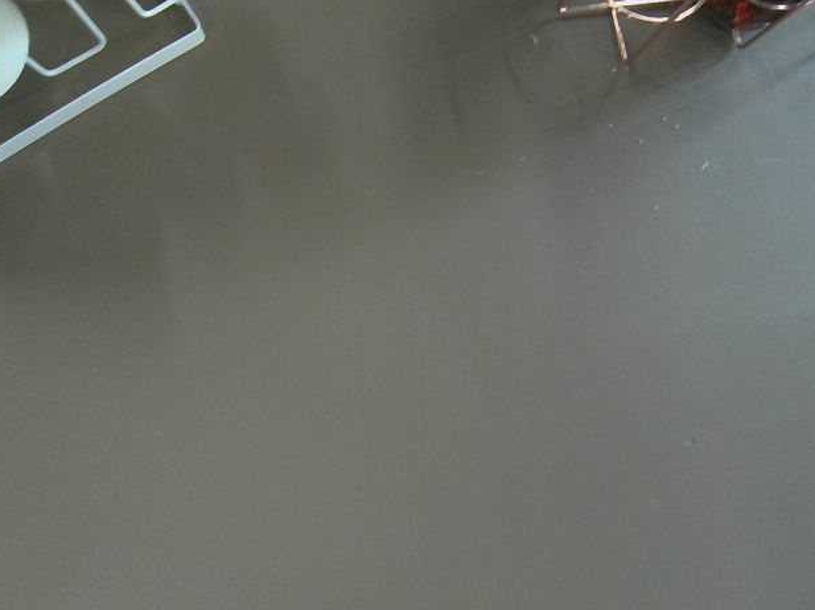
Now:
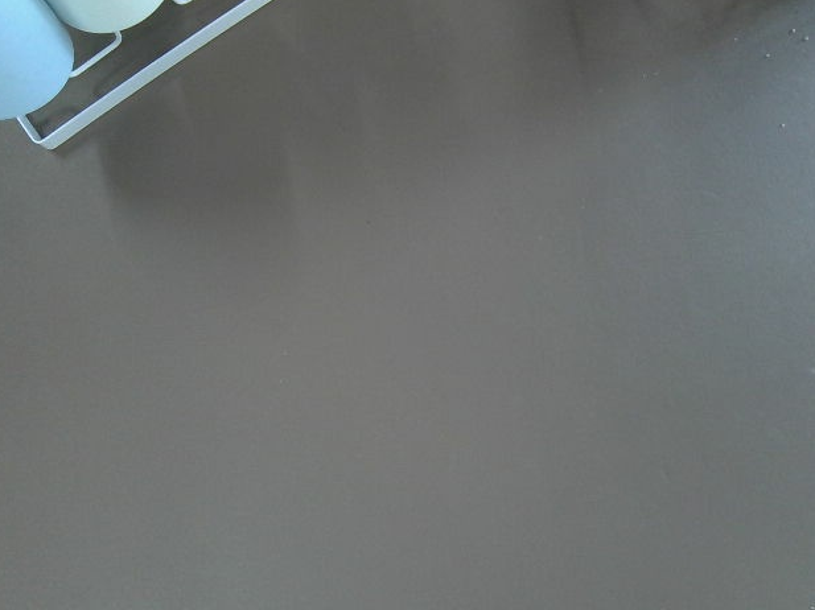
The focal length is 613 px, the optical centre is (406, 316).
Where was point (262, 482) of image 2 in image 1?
[129, 578]
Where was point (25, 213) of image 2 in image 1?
out of view
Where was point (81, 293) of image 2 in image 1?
out of view
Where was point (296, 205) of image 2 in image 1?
[170, 284]
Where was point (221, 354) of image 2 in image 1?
[86, 441]
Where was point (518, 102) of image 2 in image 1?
[400, 182]
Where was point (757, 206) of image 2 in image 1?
[632, 287]
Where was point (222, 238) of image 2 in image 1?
[90, 318]
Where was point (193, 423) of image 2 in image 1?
[54, 516]
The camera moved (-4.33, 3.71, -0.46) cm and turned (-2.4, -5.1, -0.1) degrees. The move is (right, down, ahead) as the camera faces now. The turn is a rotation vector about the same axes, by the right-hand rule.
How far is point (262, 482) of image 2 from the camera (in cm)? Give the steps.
In image 1: (129, 578)
Lens distortion: small
With the camera's turn undone = (129, 578) rotated by (2.4, 5.1, 0.1) degrees = (196, 539)
Disparity in x = 196 - 262 = -66 px
Pixels from centre = 196 - 406 = -210 px
Depth = (focal length * move right - pixels from centre * move ahead) / disparity = (613 * (-4.33) - (-210) * (-0.46)) / (-66) = (-2654.29 - 96.6) / (-66) = -2750.89 / (-66) = 41.7 cm
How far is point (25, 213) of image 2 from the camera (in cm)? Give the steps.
In image 1: out of view, so can't triangulate
Depth by eye ≈ 41.6 cm
